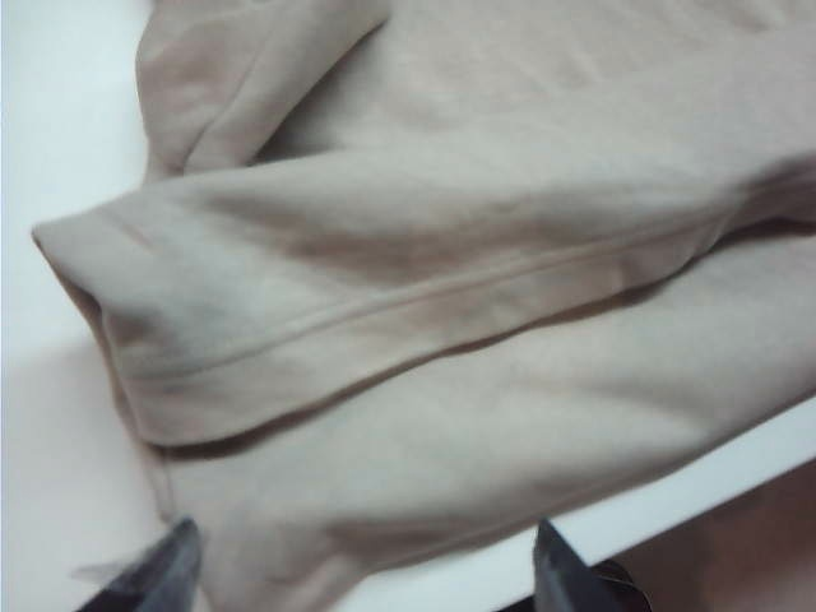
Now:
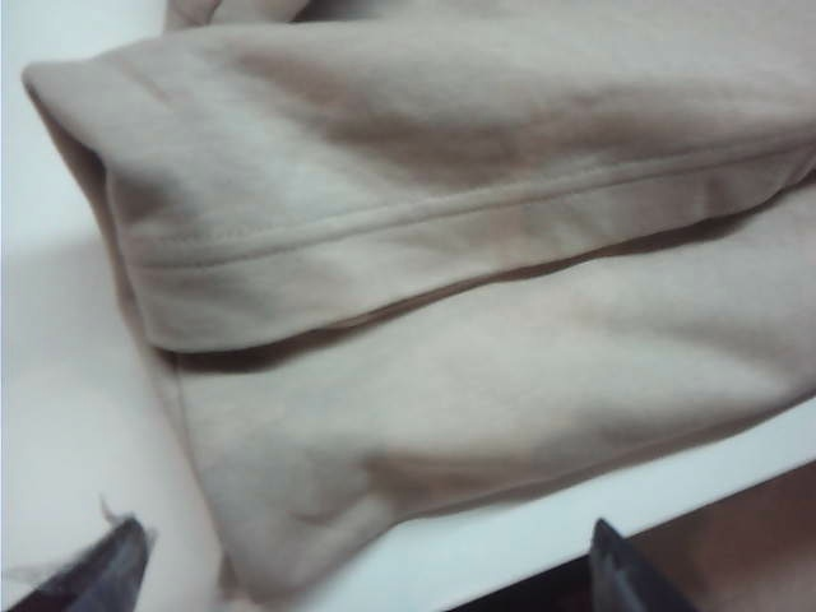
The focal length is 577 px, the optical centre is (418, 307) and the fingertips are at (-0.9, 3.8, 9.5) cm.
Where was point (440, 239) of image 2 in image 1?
[389, 326]
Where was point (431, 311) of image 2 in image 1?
[386, 387]
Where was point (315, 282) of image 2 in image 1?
[280, 377]
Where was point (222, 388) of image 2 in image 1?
[204, 471]
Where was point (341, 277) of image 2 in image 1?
[302, 370]
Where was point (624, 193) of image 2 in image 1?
[547, 276]
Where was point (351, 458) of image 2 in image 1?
[316, 526]
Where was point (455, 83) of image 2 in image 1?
[393, 204]
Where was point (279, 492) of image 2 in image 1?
[254, 560]
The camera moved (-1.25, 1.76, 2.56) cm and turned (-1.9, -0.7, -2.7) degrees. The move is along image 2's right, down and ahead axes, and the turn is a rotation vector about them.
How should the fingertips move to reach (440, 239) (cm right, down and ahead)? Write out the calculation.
Same point in image 1: (389, 326)
Lens distortion: small
Without the rotation = (389, 326) rotated by (1.9, 0.7, 2.7) degrees = (396, 306)
Shift in y = 306 − 239 = 67 px
Pixels from centre = 306 − 307 = -1 px
Depth = (focal length × move down − pixels from centre × move ahead) ÷ shift = (577 × 1.76 − (-1) × 2.56) ÷ 67 = (1015.52 − (-2.56)) ÷ 67 = 1018.08 ÷ 67 = 15.2 cm
Right of the camera = (x − centre x) × depth ÷ focal length = (440 − 418) × 15.2 ÷ 577 = 0.6 cm
Down from the camera = (y − centre y) × depth ÷ focal length = (239 − 307) × 15.2 ÷ 577 = -1.8 cm
From the fingertips = (right, down, depth) − fingertips = (0.6, -1.8, 15.2) − (-0.9, 3.8, 9.5) = (1.5, -5.6, 5.7) cm
If I closed now, would that point be between the fingertips? no
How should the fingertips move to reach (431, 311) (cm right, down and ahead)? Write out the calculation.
Same point in image 1: (386, 387)
Lens distortion: small
Without the rotation = (386, 387) rotated by (1.9, 0.7, 2.7) degrees = (390, 366)
Shift in y = 366 − 311 = 55 px
Pixels from centre = 366 − 307 = 59 px
Depth = (focal length × move down − pixels from centre × move ahead) ÷ shift = (577 × 1.76 − 59 × 2.56) ÷ 55 = (1015.52 − 151.04) ÷ 55 = 864.48 ÷ 55 = 15.7 cm
Right of the camera = (x − centre x) × depth ÷ focal length = (431 − 418) × 15.7 ÷ 577 = 0.4 cm
Down from the camera = (y − centre y) × depth ÷ focal length = (311 − 307) × 15.7 ÷ 577 = 0.1 cm
From the fingertips = (right, down, depth) − fingertips = (0.4, 0.1, 15.7) − (-0.9, 3.8, 9.5) = (1.3, -3.7, 6.2) cm
If I closed now, would that point be between the fingertips? no
